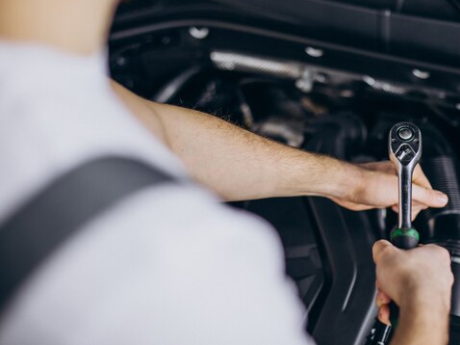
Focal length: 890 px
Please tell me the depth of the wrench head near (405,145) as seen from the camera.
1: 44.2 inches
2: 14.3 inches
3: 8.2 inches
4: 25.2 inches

1

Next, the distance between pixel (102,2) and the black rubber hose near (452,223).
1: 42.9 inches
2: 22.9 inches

2

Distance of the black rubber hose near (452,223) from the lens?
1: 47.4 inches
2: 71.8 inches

1

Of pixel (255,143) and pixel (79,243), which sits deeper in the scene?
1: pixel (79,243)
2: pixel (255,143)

2

